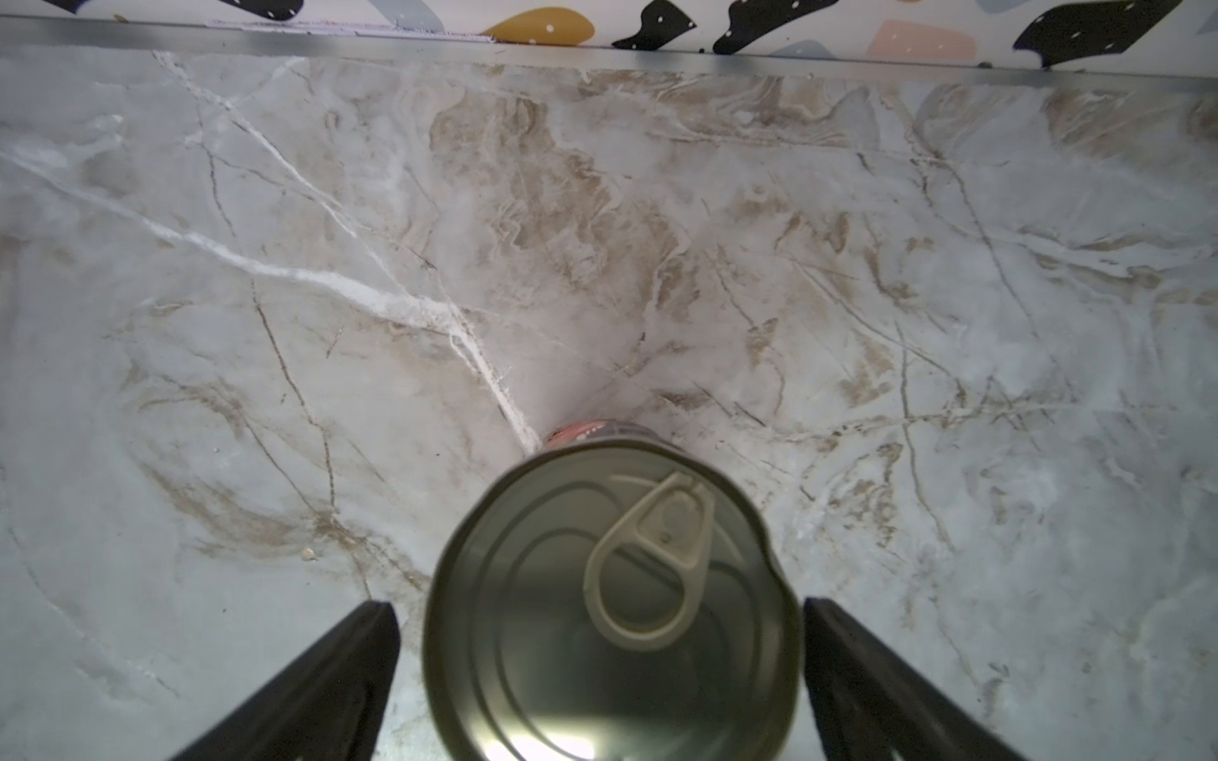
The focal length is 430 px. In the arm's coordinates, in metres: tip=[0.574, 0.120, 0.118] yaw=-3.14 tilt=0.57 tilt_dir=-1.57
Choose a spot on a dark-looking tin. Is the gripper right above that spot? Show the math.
Dark-looking tin: at (611, 630)
Where the gripper would land: (603, 622)
Error right in the picture ≈ 0.002 m
Error up in the picture ≈ 0.003 m
Picture right, in the arm's axes = (cos(yaw), sin(yaw)) = (cos(-3.14), sin(-3.14)) = (-1.000, -0.002)
Picture up, in the arm's axes = (-sin(yaw), cos(yaw)) = (0.002, -1.000)
Move = error right · picture right + error up · picture up = 0.002 · (-1.000, -0.002) + 0.003 · (0.002, -1.000) = (-0.002, -0.003) m
Target = tip + move = (0.574, 0.120) + (-0.002, -0.003) = (0.572, 0.117) m
Distance to move = √((-0.002)² + (-0.003)²) = 0.004 m
Lined up (within 0.02 m)? 0.004 < 0.02, so yes
